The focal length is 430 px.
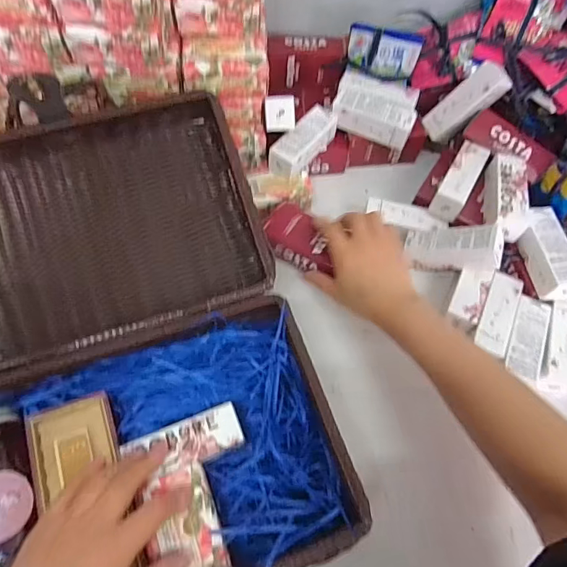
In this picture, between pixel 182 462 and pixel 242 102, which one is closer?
pixel 182 462

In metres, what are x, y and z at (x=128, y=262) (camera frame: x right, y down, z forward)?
(-0.161, -0.022, 0.449)

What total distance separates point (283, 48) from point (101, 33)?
0.27 metres

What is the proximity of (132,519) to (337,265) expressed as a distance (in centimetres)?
29.1

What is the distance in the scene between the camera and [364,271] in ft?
1.43

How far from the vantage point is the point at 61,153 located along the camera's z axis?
446 mm

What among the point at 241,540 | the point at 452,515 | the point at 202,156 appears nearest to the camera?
the point at 241,540

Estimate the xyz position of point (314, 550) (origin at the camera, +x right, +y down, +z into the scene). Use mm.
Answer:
(22, 191, 308)

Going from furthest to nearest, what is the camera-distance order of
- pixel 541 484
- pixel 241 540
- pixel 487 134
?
pixel 487 134, pixel 241 540, pixel 541 484

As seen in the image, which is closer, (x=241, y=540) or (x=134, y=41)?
(x=241, y=540)

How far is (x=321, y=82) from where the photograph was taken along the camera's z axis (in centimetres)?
62.1

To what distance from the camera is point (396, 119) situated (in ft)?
1.77

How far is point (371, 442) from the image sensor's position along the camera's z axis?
432mm

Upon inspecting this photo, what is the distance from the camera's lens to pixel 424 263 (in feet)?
1.66

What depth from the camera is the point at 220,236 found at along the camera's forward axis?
18.18 inches

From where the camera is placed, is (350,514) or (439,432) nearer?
(350,514)

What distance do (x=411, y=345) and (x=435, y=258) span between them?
0.447 ft

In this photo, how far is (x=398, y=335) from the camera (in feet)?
1.36

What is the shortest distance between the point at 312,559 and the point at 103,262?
328 mm

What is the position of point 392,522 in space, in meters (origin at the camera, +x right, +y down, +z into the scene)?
(0.102, 0.222, 0.401)

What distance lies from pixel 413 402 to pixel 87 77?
0.48 metres

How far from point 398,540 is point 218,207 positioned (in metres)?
0.37

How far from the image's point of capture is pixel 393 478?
41.8cm
